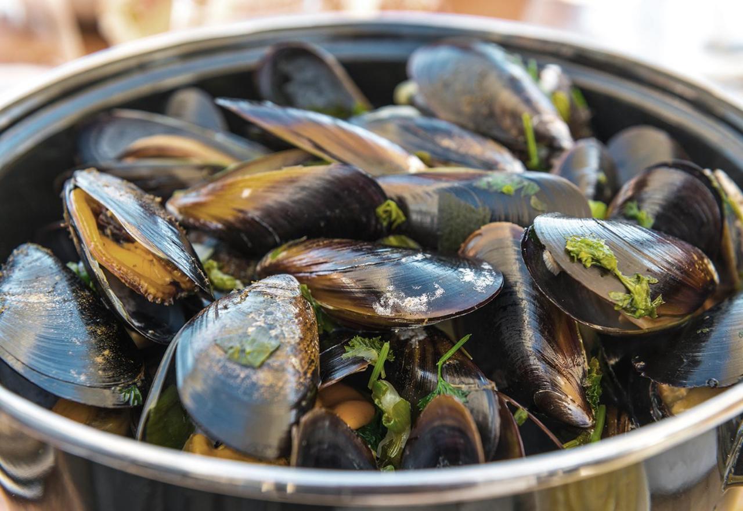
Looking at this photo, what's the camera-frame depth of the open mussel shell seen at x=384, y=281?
0.246 meters
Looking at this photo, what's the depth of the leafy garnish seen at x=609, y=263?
0.241 meters
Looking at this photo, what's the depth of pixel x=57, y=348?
0.239 meters
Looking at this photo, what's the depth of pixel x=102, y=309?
0.253 meters
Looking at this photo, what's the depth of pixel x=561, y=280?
0.242 meters
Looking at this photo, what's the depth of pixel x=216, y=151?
0.318 meters
